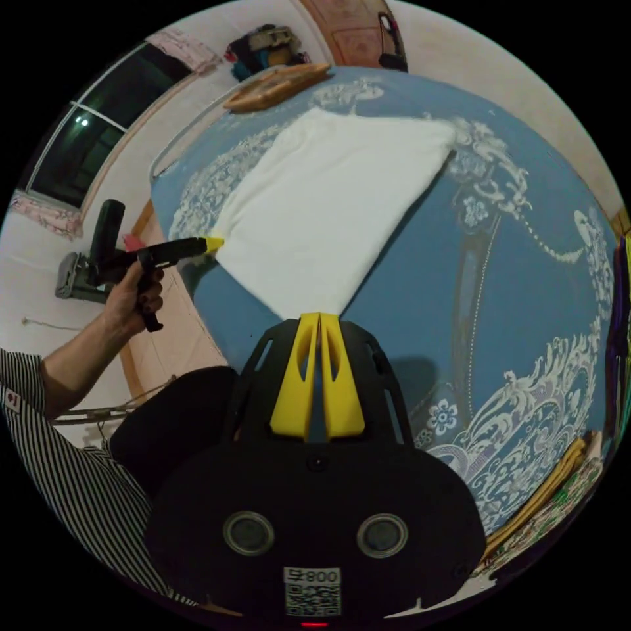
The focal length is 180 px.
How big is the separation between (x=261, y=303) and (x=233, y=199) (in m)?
0.30

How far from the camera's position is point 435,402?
0.736ft

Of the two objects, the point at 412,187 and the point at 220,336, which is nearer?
the point at 412,187

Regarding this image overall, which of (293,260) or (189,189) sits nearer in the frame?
(293,260)

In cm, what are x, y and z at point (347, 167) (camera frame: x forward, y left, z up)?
(30.1, -6.1, 31.7)

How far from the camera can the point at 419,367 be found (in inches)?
9.41

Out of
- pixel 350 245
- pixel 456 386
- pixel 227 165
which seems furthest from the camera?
pixel 227 165

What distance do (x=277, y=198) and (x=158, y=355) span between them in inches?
94.16

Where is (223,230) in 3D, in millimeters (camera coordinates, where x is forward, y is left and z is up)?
(374, 224, 216)

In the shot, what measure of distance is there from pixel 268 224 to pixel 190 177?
653mm

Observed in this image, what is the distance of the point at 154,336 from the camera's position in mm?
1733

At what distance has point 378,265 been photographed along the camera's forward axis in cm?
27.4

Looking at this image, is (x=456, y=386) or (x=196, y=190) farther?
(x=196, y=190)

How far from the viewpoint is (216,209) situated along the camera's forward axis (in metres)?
0.42

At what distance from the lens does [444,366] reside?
22.8 cm

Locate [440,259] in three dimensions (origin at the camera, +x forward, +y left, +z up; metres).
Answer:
(0.244, -0.193, 0.097)

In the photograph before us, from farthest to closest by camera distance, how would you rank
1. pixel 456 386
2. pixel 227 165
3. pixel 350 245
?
pixel 227 165
pixel 350 245
pixel 456 386

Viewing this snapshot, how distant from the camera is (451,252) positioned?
9.38 inches

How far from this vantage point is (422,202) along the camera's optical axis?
0.850 feet

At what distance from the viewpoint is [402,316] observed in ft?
0.84

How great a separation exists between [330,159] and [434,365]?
17.87 inches

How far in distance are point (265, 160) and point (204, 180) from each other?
1.104ft

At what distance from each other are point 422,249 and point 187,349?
76.13 inches
